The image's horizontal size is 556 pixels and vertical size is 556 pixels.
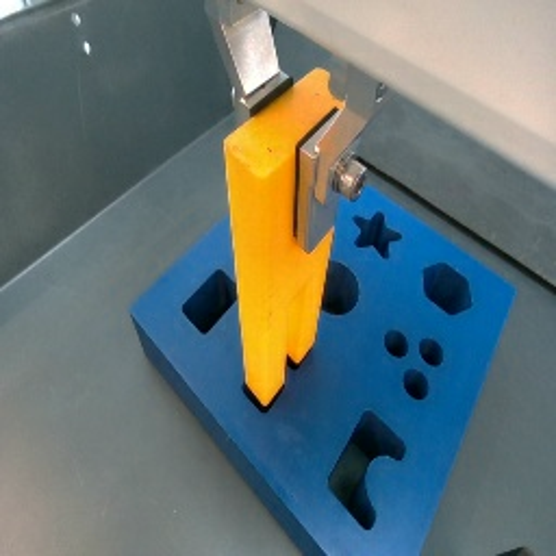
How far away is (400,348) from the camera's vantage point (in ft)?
0.876

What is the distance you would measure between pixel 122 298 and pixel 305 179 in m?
0.262

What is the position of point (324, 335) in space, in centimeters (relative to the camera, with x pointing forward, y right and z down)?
(25.9, 4.0, 3.3)

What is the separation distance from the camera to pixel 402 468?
21.4 centimetres

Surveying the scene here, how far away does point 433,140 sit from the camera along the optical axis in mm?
392

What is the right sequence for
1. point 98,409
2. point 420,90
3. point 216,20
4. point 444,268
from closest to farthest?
1. point 420,90
2. point 216,20
3. point 98,409
4. point 444,268

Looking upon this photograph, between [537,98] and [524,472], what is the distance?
0.292 metres

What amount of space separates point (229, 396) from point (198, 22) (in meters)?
0.341

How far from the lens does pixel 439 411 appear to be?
23.3cm

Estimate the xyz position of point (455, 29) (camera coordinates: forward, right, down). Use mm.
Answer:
(62, 34, -35)

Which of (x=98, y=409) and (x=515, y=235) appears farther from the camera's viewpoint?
(x=515, y=235)

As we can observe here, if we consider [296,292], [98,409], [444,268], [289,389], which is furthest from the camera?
[444,268]

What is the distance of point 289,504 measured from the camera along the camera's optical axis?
202 mm

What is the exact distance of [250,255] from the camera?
0.140 m

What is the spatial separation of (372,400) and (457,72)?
19.8 centimetres

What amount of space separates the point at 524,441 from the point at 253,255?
27.7 cm

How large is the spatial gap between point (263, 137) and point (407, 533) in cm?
18.7

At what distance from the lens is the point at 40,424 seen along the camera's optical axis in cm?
26.6

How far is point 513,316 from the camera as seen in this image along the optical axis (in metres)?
0.335

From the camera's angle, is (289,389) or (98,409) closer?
(289,389)

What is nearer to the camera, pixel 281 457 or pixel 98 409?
pixel 281 457

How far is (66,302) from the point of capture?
0.322 metres

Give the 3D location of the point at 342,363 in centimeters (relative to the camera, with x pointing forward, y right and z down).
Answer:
(24.8, 5.1, 4.7)
